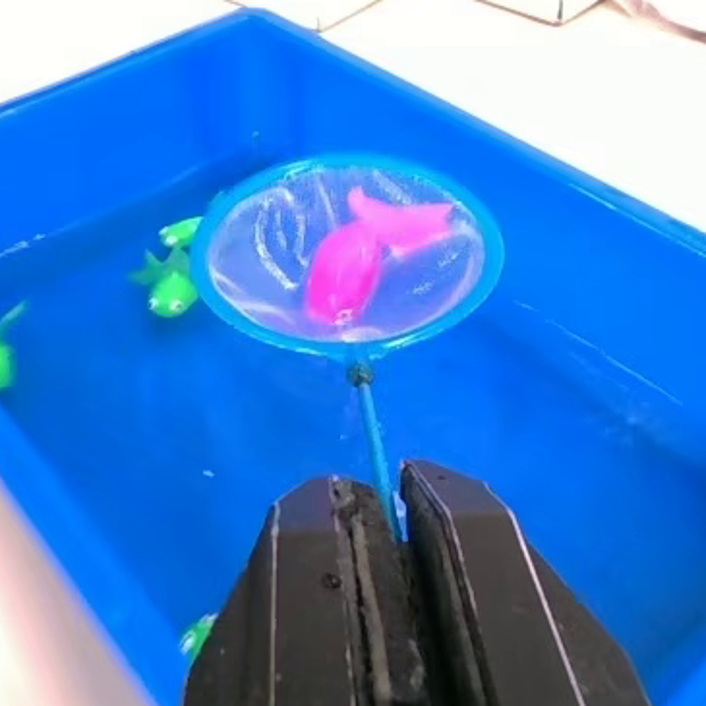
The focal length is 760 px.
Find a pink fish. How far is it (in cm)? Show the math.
Pixel: (407, 227)
Endpoints: (355, 215), (448, 232)
Span in the image = sqrt((448 - 355)^2 + (232 - 215)^2) = 95 px
Actual span ≈ 2.3 cm
Depth = focal length * actual span / span in the image = 760 * 2.3 / 95 = 18.4 cm
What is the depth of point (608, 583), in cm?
21.6
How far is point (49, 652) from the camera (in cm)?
22.8
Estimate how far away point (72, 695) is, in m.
0.220
